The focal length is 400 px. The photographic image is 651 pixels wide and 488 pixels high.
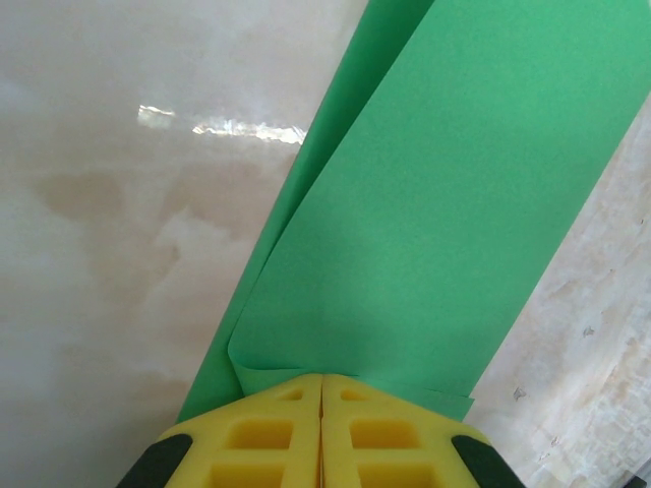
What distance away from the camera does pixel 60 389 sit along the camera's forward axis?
0.061m

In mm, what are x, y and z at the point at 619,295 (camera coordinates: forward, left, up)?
(195, -149, -24)

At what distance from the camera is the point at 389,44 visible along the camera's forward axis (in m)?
0.072

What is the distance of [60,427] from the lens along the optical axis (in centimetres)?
6.3

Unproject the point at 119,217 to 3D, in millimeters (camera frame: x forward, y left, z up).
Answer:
(57, 29, 4)

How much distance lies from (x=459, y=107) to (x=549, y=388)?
15.5 centimetres

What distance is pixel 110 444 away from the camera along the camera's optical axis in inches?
2.71

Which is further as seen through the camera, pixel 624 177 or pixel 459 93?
pixel 624 177

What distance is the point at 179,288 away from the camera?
6.6cm

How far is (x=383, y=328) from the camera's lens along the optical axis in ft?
0.320

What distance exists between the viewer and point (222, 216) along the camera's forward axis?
6.6 cm

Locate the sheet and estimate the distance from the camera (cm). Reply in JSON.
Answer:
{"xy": [437, 204], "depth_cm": 9.4}

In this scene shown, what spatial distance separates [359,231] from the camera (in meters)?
0.083

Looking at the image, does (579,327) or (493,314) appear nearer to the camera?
(493,314)

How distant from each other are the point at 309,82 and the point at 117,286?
45 millimetres

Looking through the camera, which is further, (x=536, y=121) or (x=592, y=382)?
(x=592, y=382)

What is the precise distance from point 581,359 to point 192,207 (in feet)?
0.681

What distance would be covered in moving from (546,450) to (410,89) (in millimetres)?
220
